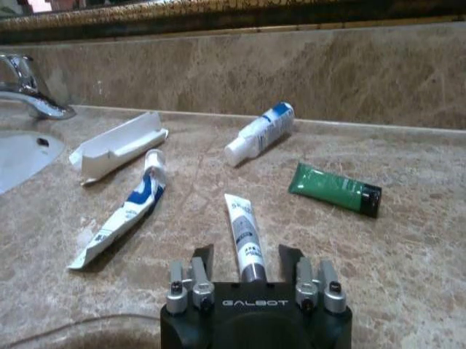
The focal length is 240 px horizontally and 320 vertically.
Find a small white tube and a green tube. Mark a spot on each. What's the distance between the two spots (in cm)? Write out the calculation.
Small white tube: at (242, 230), depth ≈ 23.2 cm
Green tube: at (333, 190), depth ≈ 27.0 cm
Offset across the image ≈ 10.8 cm
Depth offset = 27.0 − 23.2 = 3.8 cm
Straight-line distance = √(offset across the image² + depth offset²) = √(10.8² + 3.8²) = 11.4 cm
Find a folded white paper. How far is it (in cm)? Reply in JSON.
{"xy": [117, 145], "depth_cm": 38.0}
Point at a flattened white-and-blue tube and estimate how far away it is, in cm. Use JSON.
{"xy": [124, 214], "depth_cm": 27.9}
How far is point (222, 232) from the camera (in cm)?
26.2
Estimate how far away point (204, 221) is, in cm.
27.8
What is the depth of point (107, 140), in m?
0.371
